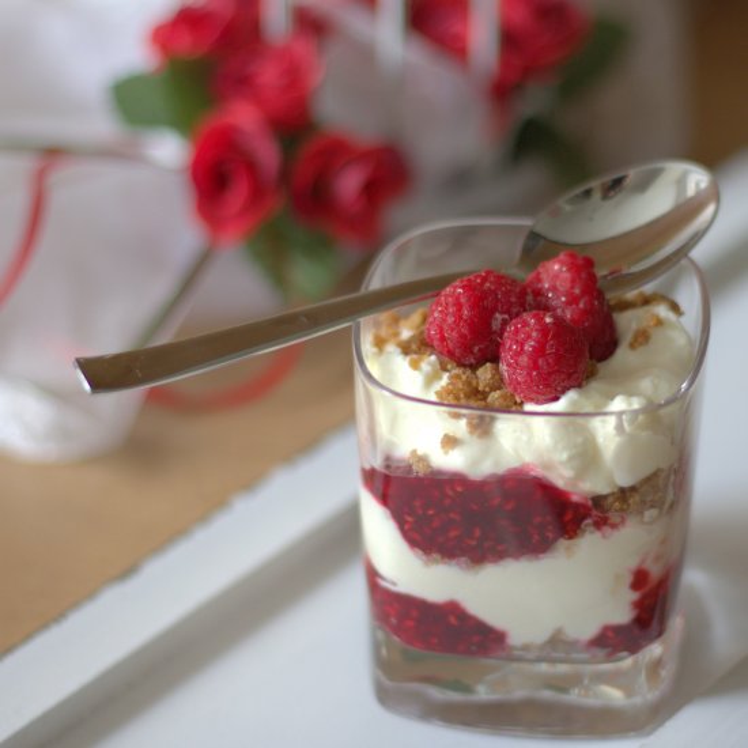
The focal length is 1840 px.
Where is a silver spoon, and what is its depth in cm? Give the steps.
Position in the image: (575, 221)
Opposite edges: (86, 384), (717, 193)
Apparent span = sqrt((717 - 86)^2 + (384 - 193)^2) = 659 px
Real span ≈ 14.0 cm
Distance from the camera = focal length * real span / apparent span = 1840 * 14.0 / 659 = 39.1 cm
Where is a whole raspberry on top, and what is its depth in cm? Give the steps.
Position in the image: (575, 299)
Opposite edges: (546, 261), (614, 350)
Apparent span = sqrt((614 - 546)^2 + (350 - 261)^2) = 112 px
Real span ≈ 2.2 cm
Distance from the camera = focal length * real span / apparent span = 1840 * 2.2 / 112 = 36.1 cm
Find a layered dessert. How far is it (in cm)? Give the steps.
Position in the image: (527, 468)
Opposite edges: (506, 656), (551, 260)
Apparent span = sqrt((551 - 506)^2 + (656 - 260)^2) = 399 px
Real span ≈ 7.5 cm
Distance from the camera = focal length * real span / apparent span = 1840 * 7.5 / 399 = 34.6 cm
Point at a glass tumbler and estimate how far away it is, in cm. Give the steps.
Position in the image: (521, 531)
Opposite edges: (480, 225), (550, 731)
Apparent span = sqrt((550 - 480)^2 + (731 - 225)^2) = 511 px
Real span ≈ 9.8 cm
Distance from the camera = focal length * real span / apparent span = 1840 * 9.8 / 511 = 35.3 cm
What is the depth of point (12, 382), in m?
0.461
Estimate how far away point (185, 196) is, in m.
0.508
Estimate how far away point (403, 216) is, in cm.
54.7
